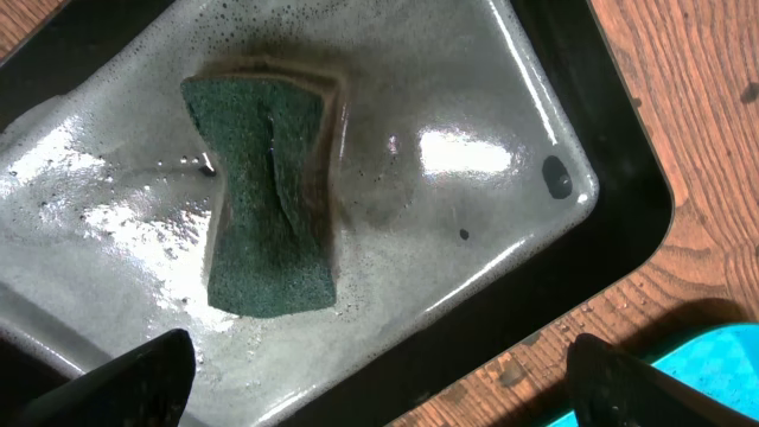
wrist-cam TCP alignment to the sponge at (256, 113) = left: 1.6 inches; up: 1.8 inches
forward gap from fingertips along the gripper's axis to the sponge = 2.2 inches
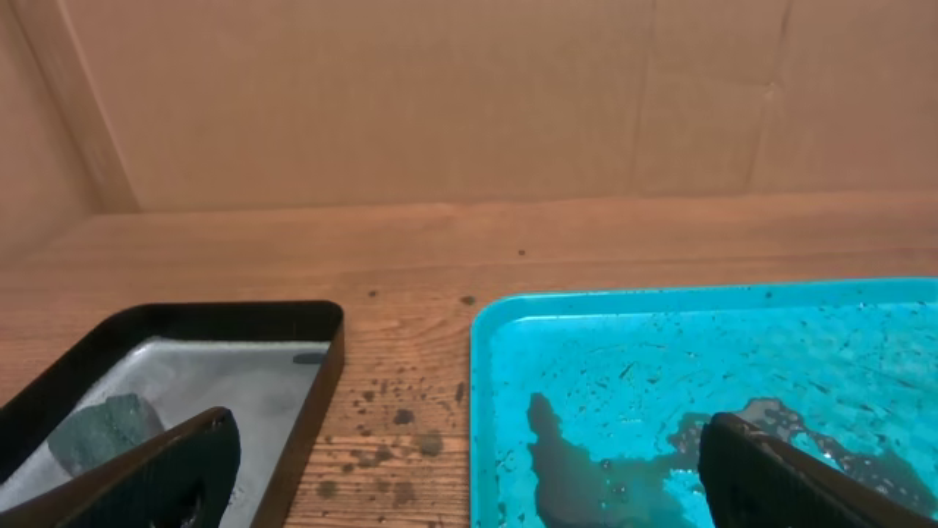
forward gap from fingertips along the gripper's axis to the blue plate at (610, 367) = 7.8 inches
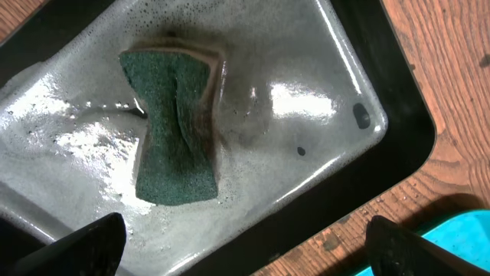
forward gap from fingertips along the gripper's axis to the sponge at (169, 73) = 2.2 inches
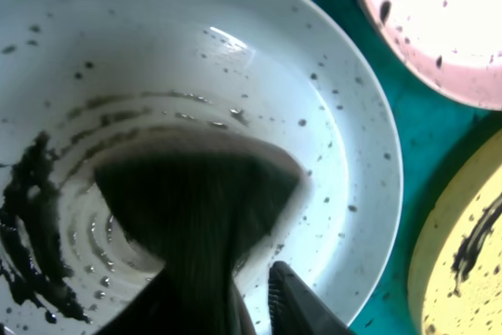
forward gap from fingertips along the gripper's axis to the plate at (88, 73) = 1.2 inches
